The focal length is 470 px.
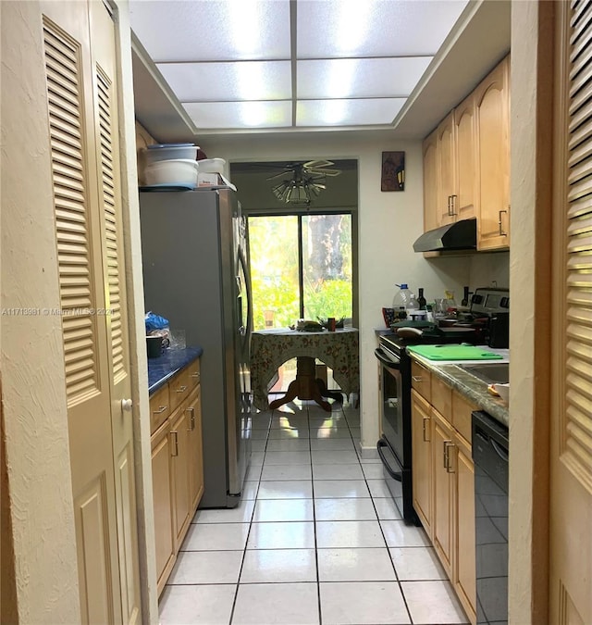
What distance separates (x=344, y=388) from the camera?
14.5ft

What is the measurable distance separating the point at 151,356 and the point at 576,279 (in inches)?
76.5

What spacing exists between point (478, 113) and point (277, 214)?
332 centimetres

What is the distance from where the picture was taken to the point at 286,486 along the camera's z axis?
2.96m

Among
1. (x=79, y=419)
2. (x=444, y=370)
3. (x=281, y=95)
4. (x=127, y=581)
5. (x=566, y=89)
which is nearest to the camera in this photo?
(x=566, y=89)

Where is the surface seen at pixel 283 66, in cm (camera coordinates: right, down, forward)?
(-6, -116, 222)

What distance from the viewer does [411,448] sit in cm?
246

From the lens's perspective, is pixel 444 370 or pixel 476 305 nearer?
pixel 444 370

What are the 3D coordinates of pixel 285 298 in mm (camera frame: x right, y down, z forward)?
(-126, -165, 5602)

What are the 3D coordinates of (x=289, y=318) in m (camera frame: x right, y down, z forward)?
(-0.08, 0.07, 5.63)

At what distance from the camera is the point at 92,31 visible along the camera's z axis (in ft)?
3.79

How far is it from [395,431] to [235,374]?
0.96 m

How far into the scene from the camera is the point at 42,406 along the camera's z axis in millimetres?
742

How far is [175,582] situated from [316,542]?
26.9 inches

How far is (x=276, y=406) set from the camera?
15.5 feet

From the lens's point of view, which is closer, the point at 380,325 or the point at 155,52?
the point at 155,52

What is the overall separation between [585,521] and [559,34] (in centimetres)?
72

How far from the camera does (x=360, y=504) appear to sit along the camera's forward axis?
2.70 meters

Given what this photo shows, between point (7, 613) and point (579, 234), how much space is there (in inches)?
37.6

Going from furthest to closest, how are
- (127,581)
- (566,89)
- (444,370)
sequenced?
(444,370)
(127,581)
(566,89)

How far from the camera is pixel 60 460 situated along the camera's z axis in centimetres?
79

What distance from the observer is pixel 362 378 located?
3.48 metres

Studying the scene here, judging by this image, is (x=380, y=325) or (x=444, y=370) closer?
(x=444, y=370)
